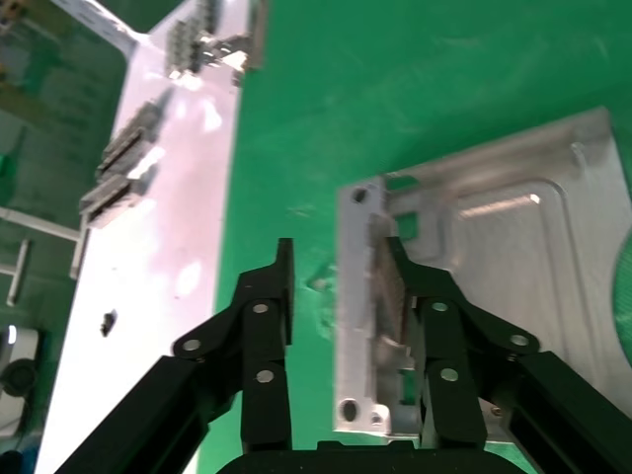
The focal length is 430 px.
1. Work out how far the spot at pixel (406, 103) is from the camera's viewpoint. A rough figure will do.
The camera sees the spot at pixel (406, 103) at a depth of 23 cm.
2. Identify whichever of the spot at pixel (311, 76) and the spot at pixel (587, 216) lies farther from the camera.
Of the spot at pixel (311, 76) and the spot at pixel (587, 216), the one with the larger depth is the spot at pixel (311, 76).
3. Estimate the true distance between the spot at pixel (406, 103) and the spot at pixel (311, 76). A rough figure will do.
Going straight from the spot at pixel (406, 103) to the spot at pixel (311, 76) covers 8 cm.
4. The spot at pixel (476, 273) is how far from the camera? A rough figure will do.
The camera sees the spot at pixel (476, 273) at a depth of 19 cm.
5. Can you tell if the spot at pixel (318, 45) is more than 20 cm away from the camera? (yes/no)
yes
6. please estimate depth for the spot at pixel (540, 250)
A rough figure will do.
The spot at pixel (540, 250) sits 17 cm from the camera.
